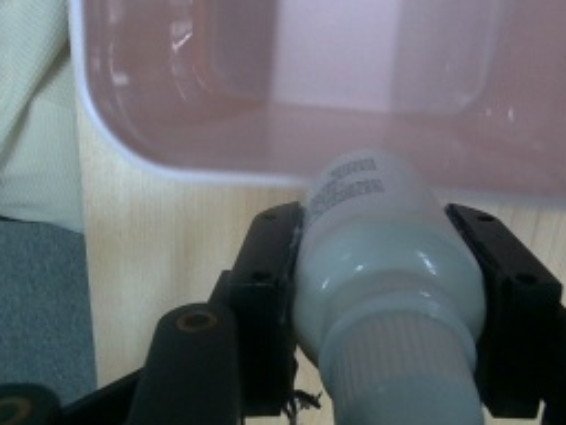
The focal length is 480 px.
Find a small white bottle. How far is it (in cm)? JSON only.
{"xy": [388, 306], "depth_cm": 6.9}
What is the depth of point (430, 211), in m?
0.086
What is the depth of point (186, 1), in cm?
21.6
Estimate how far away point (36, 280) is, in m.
0.915
